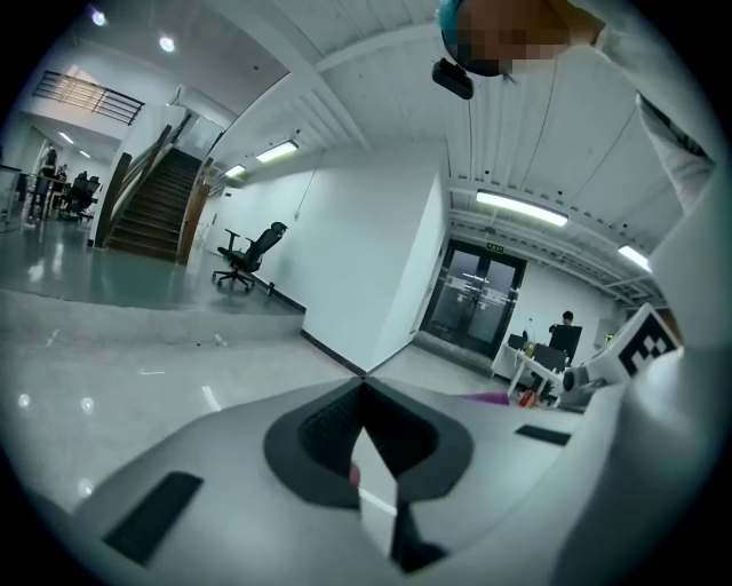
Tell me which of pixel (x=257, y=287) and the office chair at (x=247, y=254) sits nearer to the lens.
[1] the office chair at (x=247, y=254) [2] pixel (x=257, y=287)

1

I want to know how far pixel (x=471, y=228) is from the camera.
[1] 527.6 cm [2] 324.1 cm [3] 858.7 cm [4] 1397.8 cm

2

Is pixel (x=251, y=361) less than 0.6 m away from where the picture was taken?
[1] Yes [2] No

2

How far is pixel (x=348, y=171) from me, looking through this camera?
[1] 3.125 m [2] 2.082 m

2

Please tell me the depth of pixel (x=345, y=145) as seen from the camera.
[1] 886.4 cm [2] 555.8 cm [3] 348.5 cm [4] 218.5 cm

4

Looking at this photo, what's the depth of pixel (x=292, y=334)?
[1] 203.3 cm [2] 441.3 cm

1

